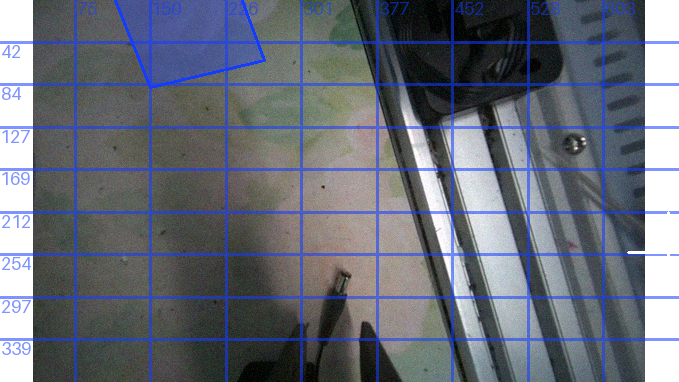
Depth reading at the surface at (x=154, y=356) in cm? Close to 11.3 cm.
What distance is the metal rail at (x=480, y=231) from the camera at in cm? Looks like 11.7 cm.
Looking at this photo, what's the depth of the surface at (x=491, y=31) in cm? Roughly 10.7 cm.
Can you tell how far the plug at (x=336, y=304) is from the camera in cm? I'd say 11.3 cm.
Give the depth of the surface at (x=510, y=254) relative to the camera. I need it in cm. Approximately 11.7 cm.
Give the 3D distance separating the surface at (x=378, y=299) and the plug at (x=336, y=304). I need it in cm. The distance is about 2.3 cm.
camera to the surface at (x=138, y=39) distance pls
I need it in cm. About 11.8 cm from the camera.
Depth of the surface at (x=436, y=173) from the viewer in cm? About 11.8 cm.
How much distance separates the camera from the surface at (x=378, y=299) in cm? 11.5 cm.
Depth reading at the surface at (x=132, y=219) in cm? It's roughly 11.5 cm from the lens.
